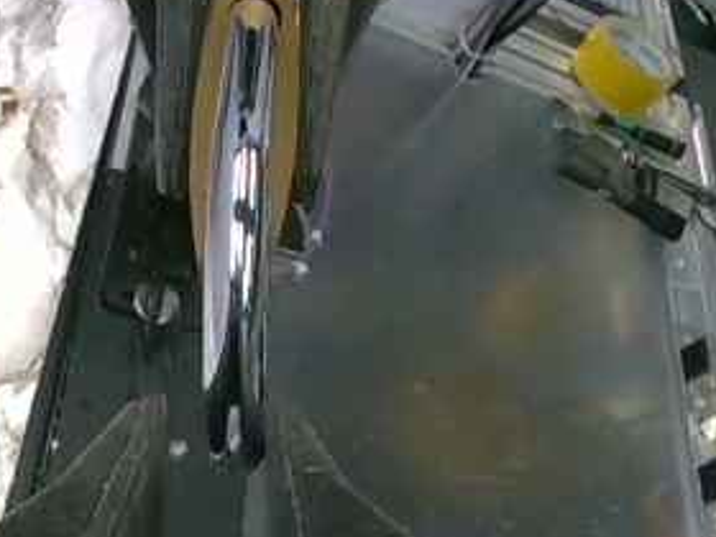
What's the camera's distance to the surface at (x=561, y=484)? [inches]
29.1 inches
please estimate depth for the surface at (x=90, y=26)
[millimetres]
734 millimetres
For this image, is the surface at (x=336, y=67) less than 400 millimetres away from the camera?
yes
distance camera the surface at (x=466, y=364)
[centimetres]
75.0 centimetres
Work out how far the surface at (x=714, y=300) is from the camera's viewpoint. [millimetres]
936 millimetres
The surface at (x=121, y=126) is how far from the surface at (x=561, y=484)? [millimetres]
408 millimetres
